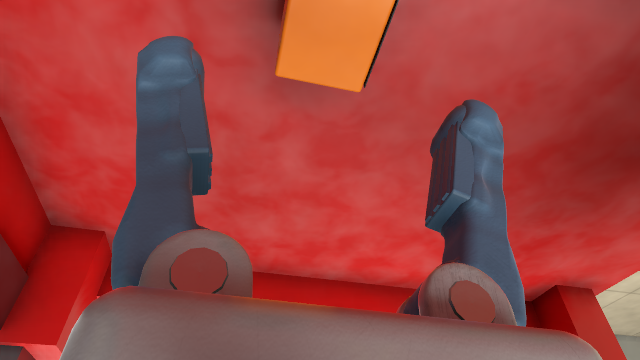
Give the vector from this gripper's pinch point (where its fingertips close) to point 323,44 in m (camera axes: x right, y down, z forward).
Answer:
(-0.001, -0.045, 0.081)

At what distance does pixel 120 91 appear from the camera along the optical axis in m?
0.288

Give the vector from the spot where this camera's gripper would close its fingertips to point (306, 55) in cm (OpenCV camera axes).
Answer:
(-0.9, -4.1, 8.6)

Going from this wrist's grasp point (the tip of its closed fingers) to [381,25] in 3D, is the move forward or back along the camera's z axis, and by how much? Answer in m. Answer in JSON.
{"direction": "forward", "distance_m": 0.074}

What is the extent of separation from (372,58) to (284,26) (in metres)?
0.049

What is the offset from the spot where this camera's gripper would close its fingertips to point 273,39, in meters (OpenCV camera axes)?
(-0.033, -0.068, 0.138)

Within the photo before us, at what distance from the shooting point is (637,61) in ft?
0.894

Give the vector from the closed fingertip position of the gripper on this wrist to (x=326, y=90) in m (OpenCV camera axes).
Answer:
(0.002, -0.041, 0.168)

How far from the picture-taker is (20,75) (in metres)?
0.277

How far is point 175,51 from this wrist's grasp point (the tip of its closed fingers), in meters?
0.045

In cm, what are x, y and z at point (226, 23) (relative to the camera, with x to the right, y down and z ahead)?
(-6.0, -10.0, 25.0)

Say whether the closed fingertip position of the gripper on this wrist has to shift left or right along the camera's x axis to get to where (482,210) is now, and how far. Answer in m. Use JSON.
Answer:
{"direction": "right", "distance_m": 0.036}

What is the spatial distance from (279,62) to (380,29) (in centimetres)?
5.5

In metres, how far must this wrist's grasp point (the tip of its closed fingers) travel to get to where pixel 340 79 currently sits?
0.102

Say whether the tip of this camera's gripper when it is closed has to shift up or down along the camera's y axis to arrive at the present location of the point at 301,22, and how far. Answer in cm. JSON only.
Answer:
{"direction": "up", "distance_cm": 5.3}

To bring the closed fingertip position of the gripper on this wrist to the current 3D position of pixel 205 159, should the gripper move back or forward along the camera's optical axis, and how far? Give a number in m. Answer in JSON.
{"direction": "back", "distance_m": 0.034}

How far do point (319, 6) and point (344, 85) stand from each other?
0.047 m

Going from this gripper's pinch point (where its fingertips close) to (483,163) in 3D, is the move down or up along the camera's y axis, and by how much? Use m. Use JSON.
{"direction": "down", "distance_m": 0.021}

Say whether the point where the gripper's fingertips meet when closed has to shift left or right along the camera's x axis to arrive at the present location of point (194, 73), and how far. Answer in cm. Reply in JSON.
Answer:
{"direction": "left", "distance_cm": 3.4}

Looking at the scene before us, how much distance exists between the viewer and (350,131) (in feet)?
1.046
